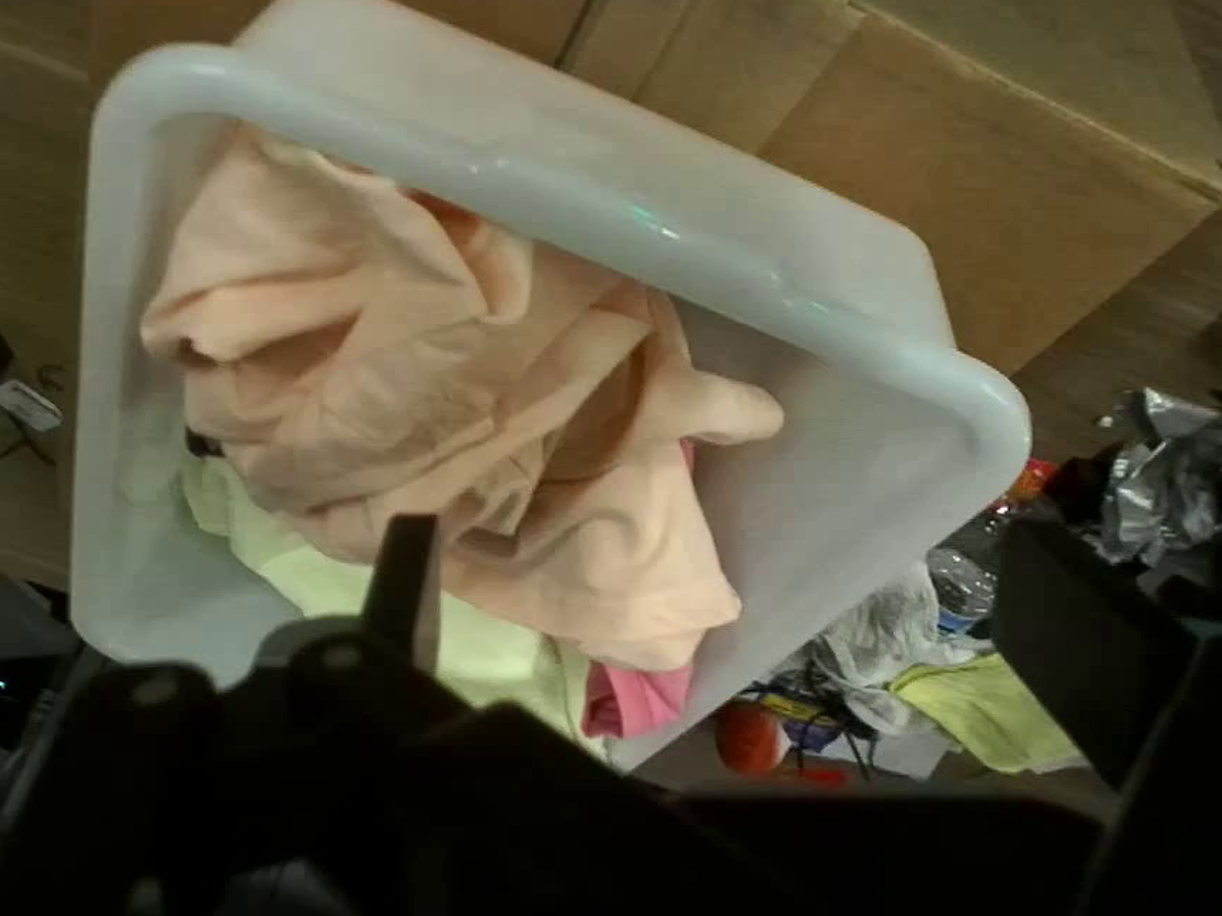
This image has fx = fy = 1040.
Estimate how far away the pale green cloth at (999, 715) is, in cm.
95.9
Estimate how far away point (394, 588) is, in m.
0.13
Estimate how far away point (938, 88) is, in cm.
31.6
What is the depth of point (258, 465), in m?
0.32
